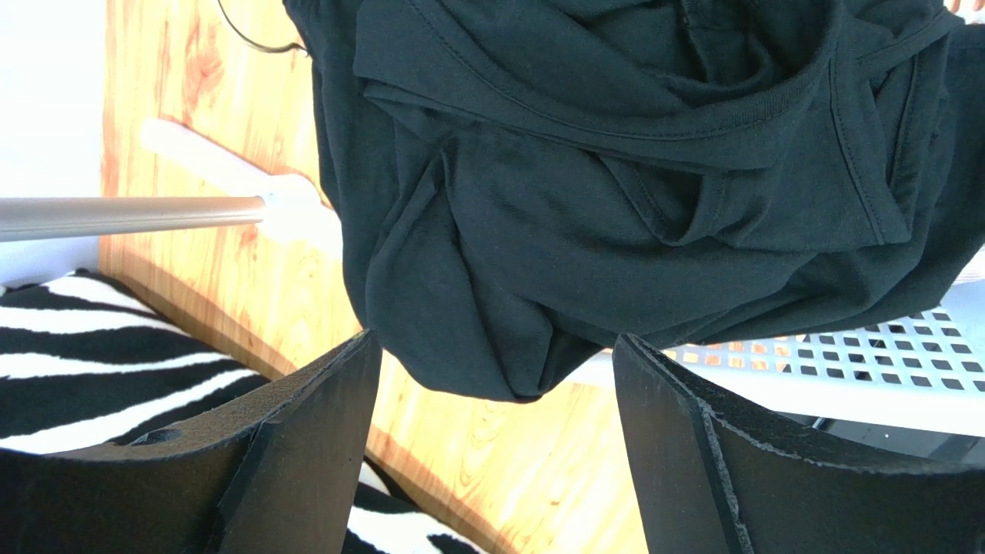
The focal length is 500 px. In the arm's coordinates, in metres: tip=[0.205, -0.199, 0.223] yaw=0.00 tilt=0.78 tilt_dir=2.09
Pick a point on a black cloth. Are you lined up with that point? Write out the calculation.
Black cloth: at (565, 220)
Going straight down, the gripper lands at: (638, 249)
Offset right in the image ≈ -0.005 m
Offset up in the image ≈ 0.031 m
Image right, in the arm's axes = (cos(yaw), sin(yaw)) = (cos(0.00), sin(0.00)) = (1.000, 0.000)
Image up, in the arm's axes = (-sin(yaw), cos(yaw)) = (0.000, 1.000)
Move = offset right × image right + offset up × image up = -0.005 × (1.000, 0.000) + 0.031 × (0.000, 1.000) = (-0.005, 0.031) m
Target = tip + move = (0.205, -0.199) + (-0.005, 0.031) = (0.200, -0.168) m
Distance to move = √((-0.005)² + 0.031²) = 0.031 m
Lined up (within 0.02 m)? 0.031 ≥ 0.02, so no
